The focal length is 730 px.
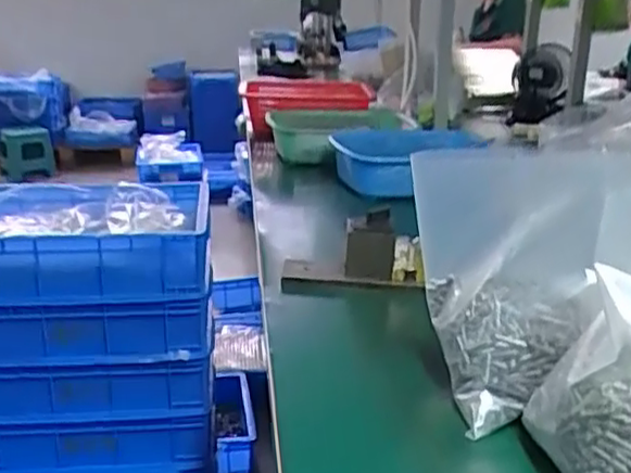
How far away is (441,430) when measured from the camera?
0.634 metres

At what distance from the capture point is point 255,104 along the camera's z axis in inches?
60.97

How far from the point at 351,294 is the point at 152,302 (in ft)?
1.361

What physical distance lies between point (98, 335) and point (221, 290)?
1.276 metres

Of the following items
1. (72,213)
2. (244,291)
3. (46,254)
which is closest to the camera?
(46,254)

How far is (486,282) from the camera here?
58.9 cm

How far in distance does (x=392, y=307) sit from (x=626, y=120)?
2.363 ft

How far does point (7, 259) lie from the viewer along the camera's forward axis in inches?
41.78

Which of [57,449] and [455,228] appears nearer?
[455,228]

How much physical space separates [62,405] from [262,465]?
24.51 inches

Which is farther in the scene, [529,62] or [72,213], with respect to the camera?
[529,62]

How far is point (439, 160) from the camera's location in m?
0.578

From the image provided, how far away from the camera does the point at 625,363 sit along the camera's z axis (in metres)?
0.476

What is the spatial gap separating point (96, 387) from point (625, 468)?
872mm

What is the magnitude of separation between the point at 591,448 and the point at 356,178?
0.796 m

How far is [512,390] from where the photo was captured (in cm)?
57.9

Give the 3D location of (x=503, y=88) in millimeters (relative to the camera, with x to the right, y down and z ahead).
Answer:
(474, -375, 1856)

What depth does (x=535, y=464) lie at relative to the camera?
56.0 cm

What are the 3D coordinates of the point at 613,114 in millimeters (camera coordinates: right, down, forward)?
(535, -220, 1329)

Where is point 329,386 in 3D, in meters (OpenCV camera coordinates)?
(0.016, 0.171, 0.827)

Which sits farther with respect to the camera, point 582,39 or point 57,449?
point 582,39

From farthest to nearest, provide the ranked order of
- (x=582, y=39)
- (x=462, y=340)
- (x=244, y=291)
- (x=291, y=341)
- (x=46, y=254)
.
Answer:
(x=244, y=291) → (x=582, y=39) → (x=46, y=254) → (x=291, y=341) → (x=462, y=340)

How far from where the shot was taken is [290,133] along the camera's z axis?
127.5 cm
